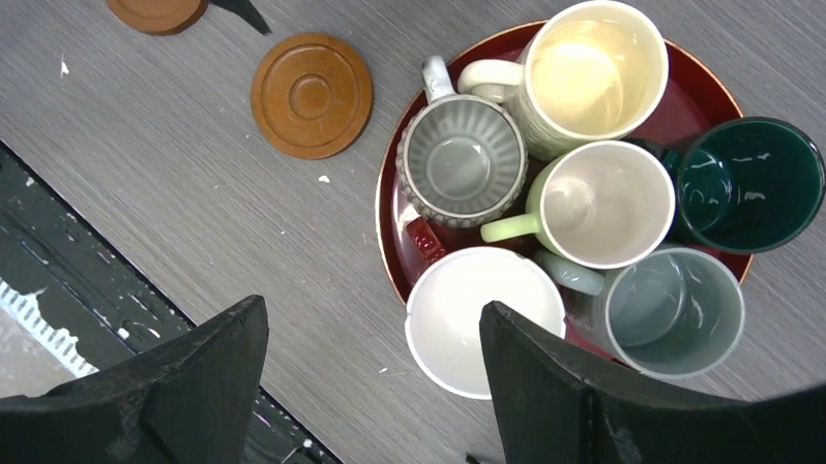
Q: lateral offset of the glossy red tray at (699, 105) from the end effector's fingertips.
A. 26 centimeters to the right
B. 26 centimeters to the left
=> A
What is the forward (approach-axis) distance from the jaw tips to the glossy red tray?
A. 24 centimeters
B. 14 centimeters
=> A
